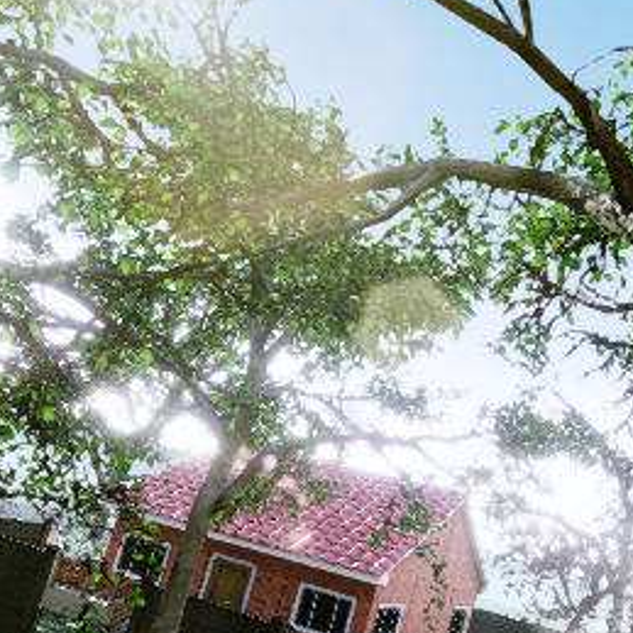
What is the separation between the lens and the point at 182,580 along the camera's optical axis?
53.4 ft

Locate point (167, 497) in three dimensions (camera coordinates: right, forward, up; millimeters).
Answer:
(-4775, 27486, -6339)

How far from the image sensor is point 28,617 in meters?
21.0

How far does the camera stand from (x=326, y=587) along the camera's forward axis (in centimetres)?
2331

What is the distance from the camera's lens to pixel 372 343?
1063 cm

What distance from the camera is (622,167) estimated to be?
15.4ft

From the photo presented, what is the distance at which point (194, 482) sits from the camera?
28629 millimetres

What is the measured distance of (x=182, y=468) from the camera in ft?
98.8

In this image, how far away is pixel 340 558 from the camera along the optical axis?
22912 millimetres

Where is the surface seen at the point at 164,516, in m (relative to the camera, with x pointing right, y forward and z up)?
(-4.66, 26.22, -6.69)

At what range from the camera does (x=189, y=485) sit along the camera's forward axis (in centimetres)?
2836

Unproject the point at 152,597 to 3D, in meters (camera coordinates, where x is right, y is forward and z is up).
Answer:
(-3.83, 19.47, -6.97)
